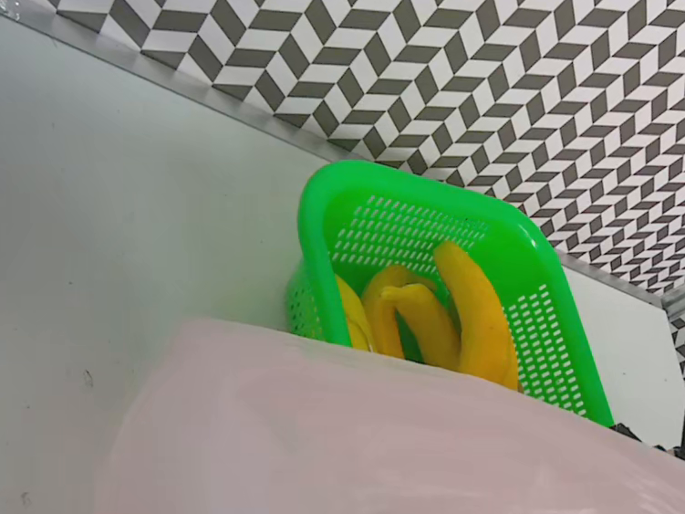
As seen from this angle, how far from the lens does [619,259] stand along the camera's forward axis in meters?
0.787

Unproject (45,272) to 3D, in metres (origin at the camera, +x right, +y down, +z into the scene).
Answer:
(-0.162, 0.014, 0.429)

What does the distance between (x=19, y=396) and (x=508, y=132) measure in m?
0.436

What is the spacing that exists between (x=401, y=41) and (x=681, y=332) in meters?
0.633

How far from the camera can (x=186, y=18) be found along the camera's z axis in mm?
523

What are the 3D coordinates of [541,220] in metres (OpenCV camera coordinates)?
(0.238, -0.042, 0.710)

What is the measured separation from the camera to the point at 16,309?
0.411 m

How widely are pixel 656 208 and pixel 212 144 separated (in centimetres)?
49.8

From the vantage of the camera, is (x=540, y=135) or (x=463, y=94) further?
(x=540, y=135)

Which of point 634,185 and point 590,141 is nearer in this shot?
point 590,141

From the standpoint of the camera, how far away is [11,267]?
421 millimetres

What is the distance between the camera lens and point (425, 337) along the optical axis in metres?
0.486

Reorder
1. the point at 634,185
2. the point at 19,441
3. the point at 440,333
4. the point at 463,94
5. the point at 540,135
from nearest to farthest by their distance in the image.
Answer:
the point at 19,441
the point at 440,333
the point at 463,94
the point at 540,135
the point at 634,185

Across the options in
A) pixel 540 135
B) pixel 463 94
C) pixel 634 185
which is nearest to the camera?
pixel 463 94

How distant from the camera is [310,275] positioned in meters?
0.405

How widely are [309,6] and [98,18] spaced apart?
14.3cm

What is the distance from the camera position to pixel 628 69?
0.536 metres

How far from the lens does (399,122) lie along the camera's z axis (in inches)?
23.49

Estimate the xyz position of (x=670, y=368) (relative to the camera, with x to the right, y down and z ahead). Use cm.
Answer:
(47.1, 14.5, 79.0)

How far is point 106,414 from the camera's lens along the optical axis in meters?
0.402

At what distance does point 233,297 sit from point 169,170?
0.319 feet

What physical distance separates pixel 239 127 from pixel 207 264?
12.9cm

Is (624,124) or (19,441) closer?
(19,441)
